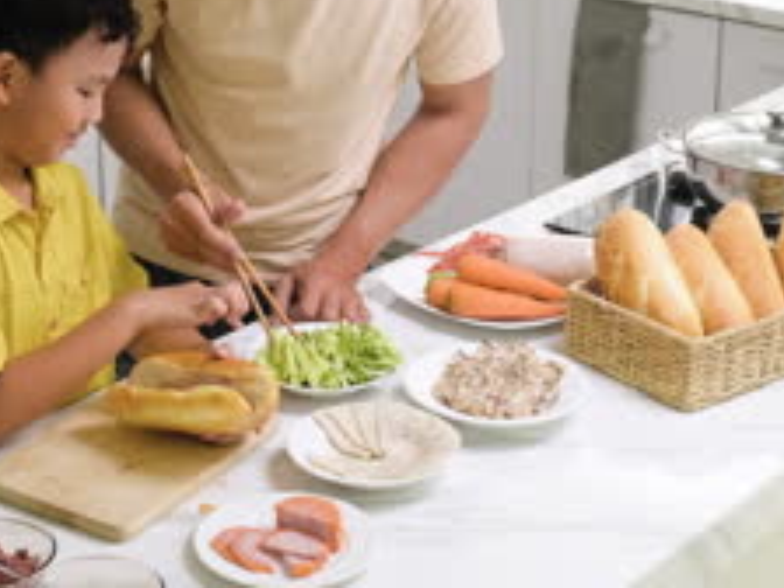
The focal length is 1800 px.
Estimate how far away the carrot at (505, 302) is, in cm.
200.8
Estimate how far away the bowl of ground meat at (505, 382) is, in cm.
181.4
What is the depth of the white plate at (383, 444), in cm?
170.1
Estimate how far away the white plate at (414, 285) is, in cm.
210.2
